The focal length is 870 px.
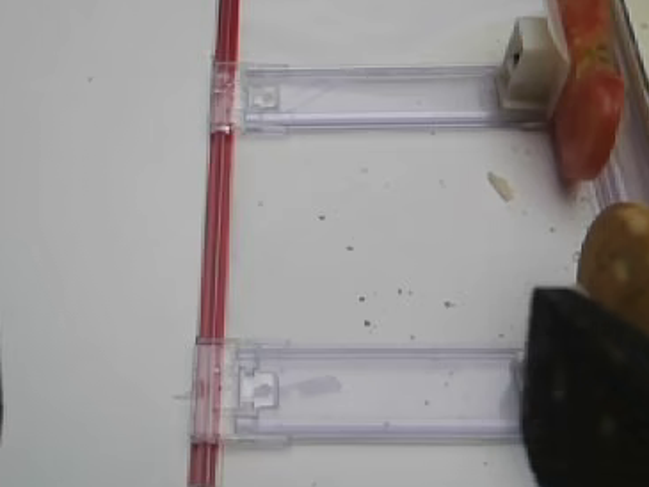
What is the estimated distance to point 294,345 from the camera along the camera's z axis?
34.7cm

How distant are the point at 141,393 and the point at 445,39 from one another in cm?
21.8

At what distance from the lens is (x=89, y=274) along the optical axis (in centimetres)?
35.9

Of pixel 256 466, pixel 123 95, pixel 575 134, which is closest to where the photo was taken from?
pixel 256 466

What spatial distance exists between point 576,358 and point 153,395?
25.2cm

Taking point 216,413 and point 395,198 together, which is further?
point 395,198

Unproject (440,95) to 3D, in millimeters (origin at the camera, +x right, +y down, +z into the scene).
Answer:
(54, -69, 404)

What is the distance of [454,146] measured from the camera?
39.1 cm

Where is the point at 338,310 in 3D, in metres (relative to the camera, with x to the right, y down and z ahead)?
(0.005, 0.026, 0.354)

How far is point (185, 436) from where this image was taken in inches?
12.99

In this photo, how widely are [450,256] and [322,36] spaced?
130 mm

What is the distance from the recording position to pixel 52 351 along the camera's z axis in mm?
344

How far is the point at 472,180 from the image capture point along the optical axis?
0.38 metres

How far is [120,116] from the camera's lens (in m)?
0.40

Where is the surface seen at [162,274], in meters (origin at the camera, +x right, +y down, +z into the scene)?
(-0.067, 0.013, 0.360)

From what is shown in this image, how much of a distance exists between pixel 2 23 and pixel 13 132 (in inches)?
2.73

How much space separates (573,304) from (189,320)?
0.25 m

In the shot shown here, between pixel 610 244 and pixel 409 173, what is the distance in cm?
10.6

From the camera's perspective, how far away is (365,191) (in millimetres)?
380

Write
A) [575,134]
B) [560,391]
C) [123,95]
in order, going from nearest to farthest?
[560,391] < [575,134] < [123,95]

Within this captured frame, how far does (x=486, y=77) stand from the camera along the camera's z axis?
1.340 feet

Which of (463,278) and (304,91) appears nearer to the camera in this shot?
(463,278)

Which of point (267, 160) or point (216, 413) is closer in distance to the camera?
point (216, 413)
